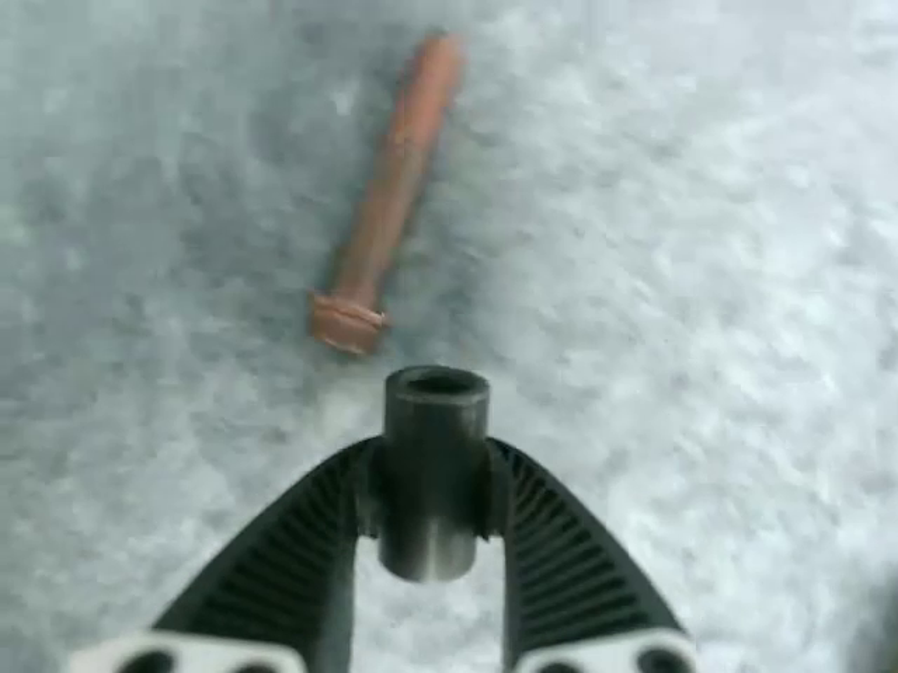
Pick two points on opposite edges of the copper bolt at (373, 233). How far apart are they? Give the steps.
True size ≈ 7.5 cm
Edge pixels: (339, 348), (434, 32)
Apparent size = √((434 - 339)² + (348 - 32)²) = 330 px
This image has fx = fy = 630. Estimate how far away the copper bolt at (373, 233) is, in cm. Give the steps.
Distance from the camera = focal length × true size / apparent size = 630 × 7.5 / 330 = 14.3 cm
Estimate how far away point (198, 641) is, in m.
0.07
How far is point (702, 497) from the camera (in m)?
0.16
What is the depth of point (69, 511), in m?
0.14
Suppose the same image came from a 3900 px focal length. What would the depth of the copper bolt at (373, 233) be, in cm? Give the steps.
Distance from the camera = focal length × true size / apparent size = 3900 × 7.5 / 330 = 88.6 cm
